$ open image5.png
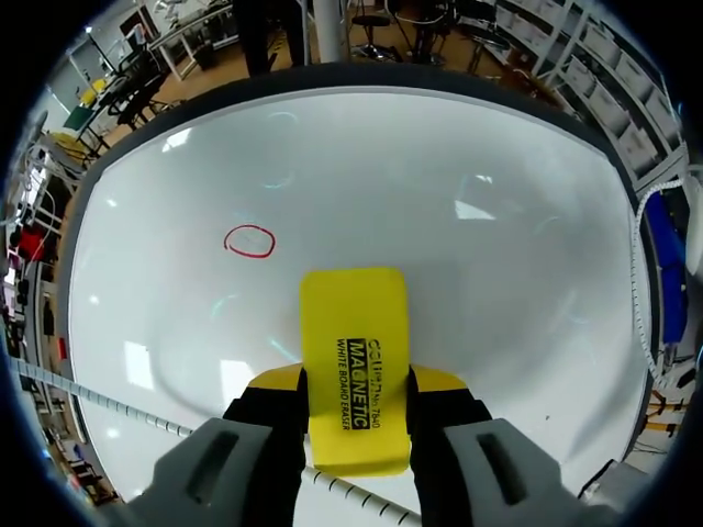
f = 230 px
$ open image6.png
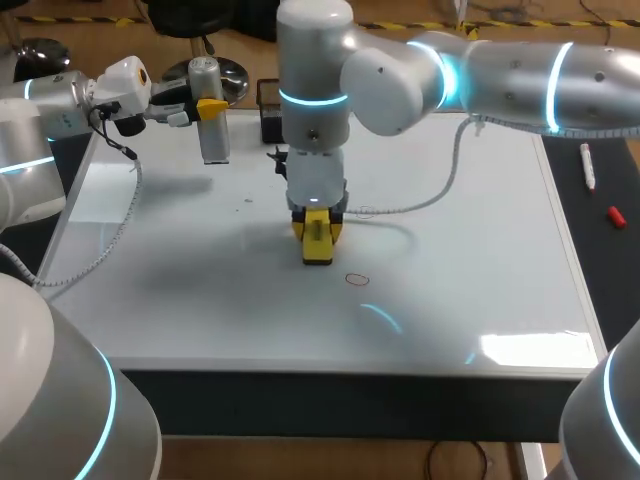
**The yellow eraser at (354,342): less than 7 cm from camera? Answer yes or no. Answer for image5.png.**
no

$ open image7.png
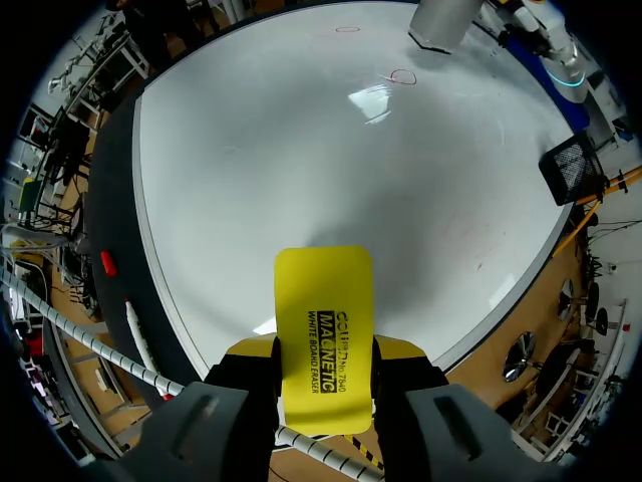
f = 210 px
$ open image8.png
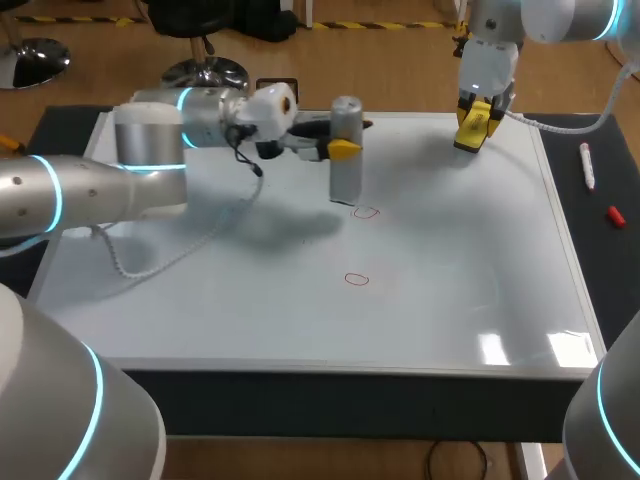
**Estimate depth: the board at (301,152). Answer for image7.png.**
16.9 cm

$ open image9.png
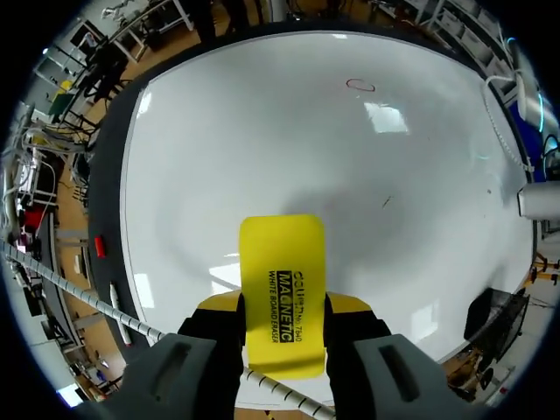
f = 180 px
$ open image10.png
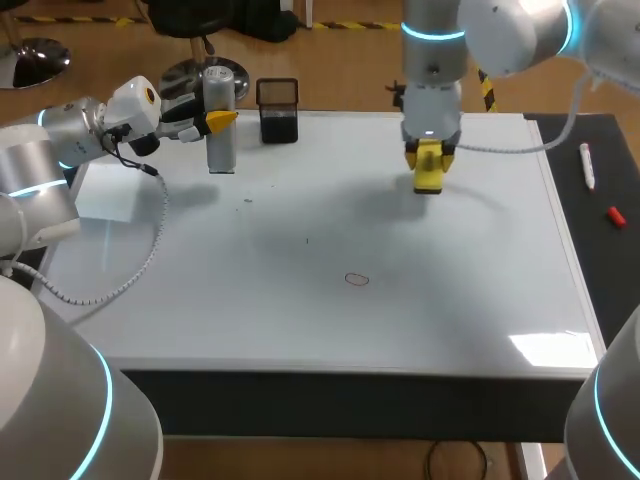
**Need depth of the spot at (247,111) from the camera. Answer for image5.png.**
16.9 cm

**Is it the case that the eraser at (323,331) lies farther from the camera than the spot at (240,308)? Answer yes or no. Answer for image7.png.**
no

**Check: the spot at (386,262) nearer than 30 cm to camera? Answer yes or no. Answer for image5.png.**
yes

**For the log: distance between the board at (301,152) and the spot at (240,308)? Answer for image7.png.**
14.1 cm

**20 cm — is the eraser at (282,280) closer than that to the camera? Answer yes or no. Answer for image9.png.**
yes

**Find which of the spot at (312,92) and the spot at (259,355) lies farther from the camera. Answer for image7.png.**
the spot at (312,92)

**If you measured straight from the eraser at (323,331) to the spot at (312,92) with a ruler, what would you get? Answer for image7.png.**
21.7 cm

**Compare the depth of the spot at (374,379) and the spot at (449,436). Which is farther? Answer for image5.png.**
the spot at (374,379)

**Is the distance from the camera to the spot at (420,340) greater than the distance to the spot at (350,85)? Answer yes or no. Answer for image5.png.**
no

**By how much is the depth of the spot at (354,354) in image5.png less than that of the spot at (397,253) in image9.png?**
6.7 cm

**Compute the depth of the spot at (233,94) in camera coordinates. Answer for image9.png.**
19.3 cm

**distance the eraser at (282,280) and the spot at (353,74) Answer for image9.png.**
25.6 cm

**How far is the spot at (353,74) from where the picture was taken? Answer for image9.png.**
18.1 cm

